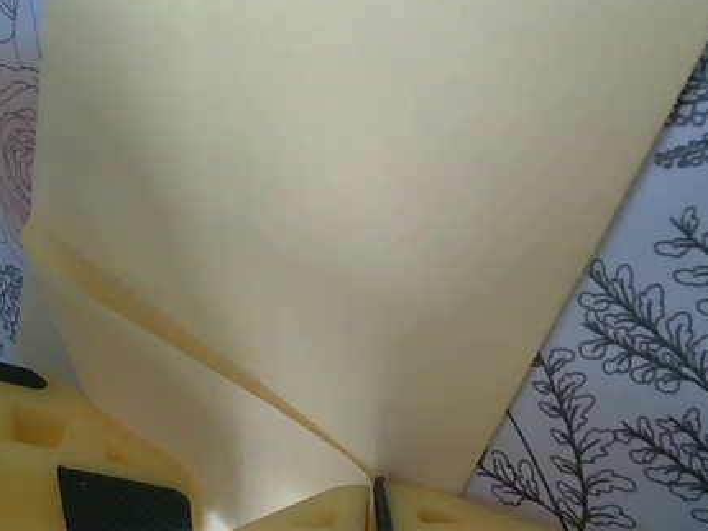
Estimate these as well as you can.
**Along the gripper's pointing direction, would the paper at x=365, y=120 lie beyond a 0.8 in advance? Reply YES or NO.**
NO

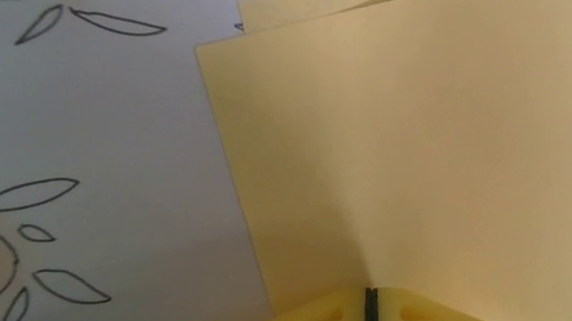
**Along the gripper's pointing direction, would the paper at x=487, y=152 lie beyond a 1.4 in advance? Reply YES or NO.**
NO

